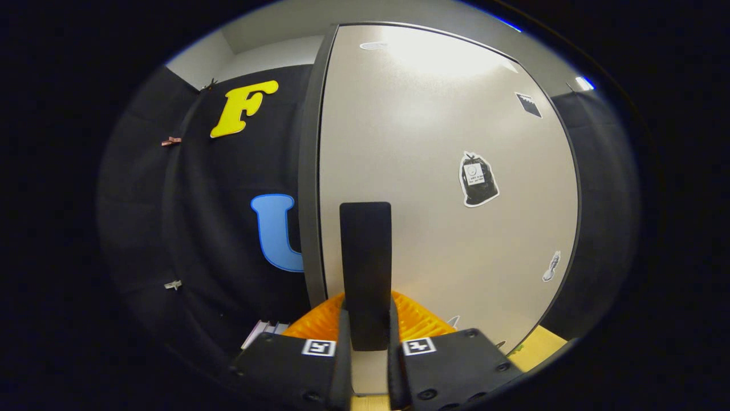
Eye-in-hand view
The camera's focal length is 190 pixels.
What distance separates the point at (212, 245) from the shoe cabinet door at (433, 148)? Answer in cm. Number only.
82

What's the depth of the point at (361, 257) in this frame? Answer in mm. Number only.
102

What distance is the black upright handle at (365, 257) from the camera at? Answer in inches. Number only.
4

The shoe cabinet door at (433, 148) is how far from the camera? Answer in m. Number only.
0.14

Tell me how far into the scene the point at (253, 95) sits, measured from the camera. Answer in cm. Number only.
54

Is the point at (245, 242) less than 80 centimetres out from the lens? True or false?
True

